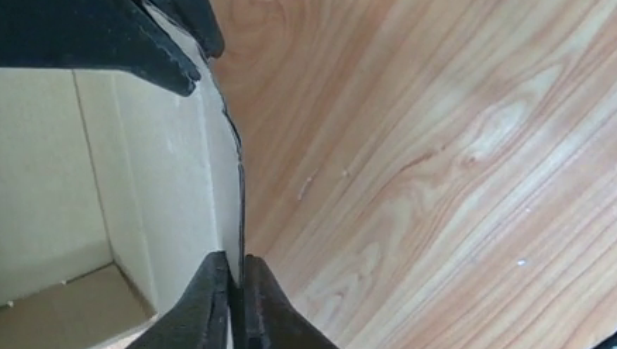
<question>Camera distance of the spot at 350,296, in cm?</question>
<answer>The spot at 350,296 lies at roughly 26.6 centimeters from the camera.</answer>
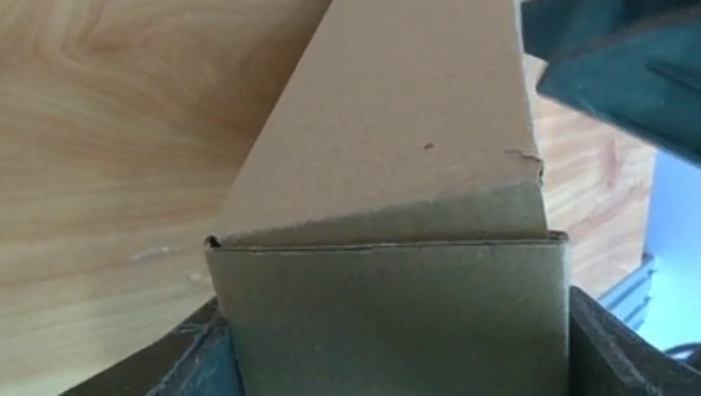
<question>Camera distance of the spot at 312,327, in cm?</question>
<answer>The spot at 312,327 lies at roughly 11.7 centimeters from the camera.</answer>
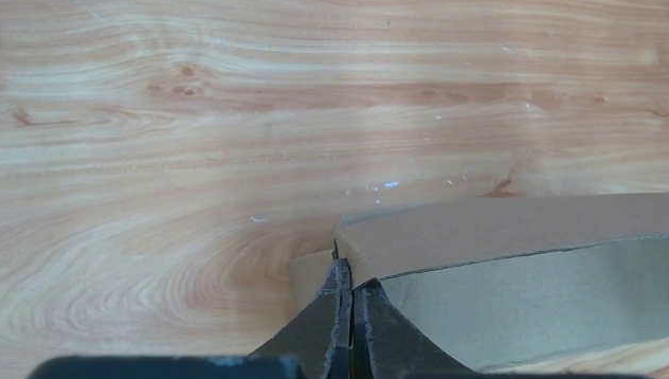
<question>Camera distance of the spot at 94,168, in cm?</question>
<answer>The spot at 94,168 lies at roughly 22.4 centimeters from the camera.</answer>
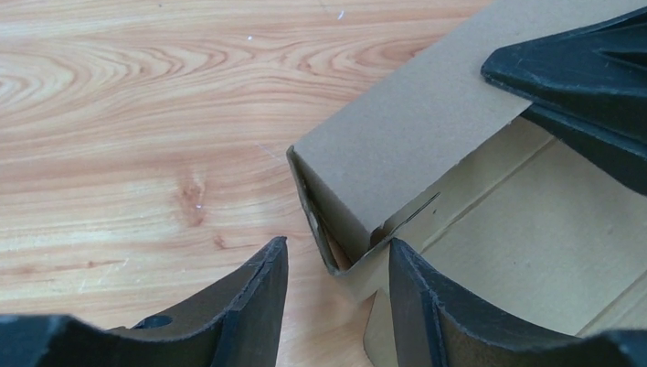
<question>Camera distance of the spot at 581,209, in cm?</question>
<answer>The spot at 581,209 lies at roughly 23.2 centimeters from the camera.</answer>
